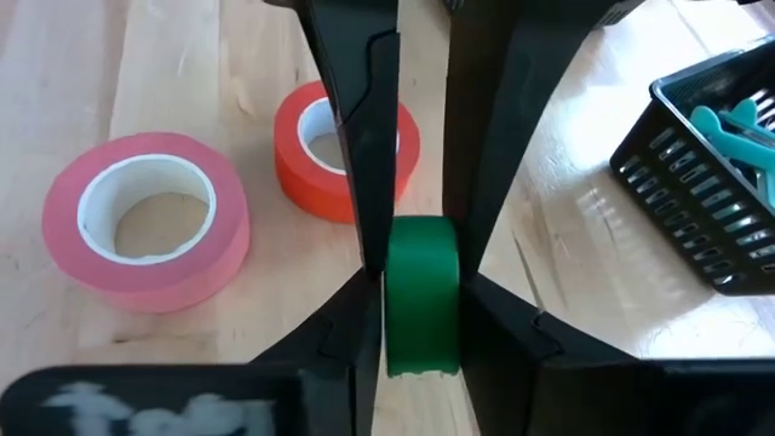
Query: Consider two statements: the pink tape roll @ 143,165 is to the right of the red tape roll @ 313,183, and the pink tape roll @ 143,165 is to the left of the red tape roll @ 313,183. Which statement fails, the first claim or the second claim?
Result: The first claim
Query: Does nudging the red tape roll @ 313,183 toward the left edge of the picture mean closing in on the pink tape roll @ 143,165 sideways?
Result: Yes
